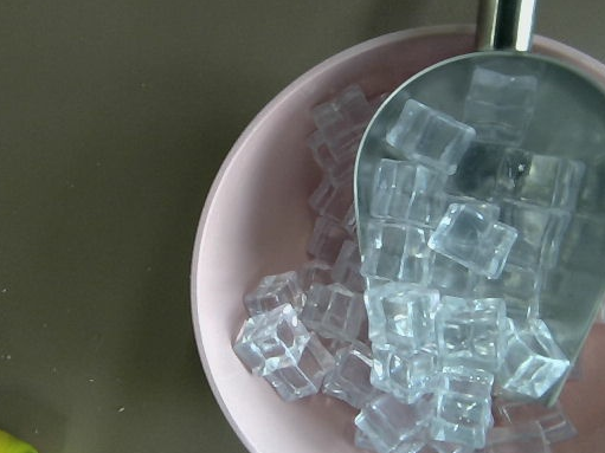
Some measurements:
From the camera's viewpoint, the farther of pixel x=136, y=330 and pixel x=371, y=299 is pixel x=136, y=330.
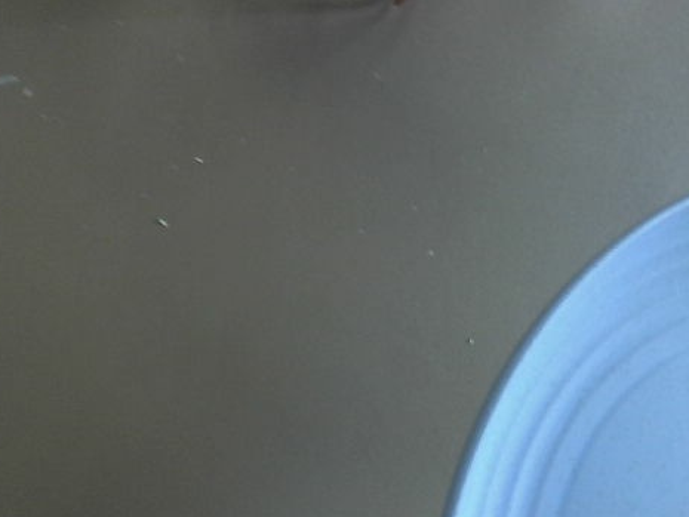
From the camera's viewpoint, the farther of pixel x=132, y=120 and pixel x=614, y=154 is pixel x=614, y=154.
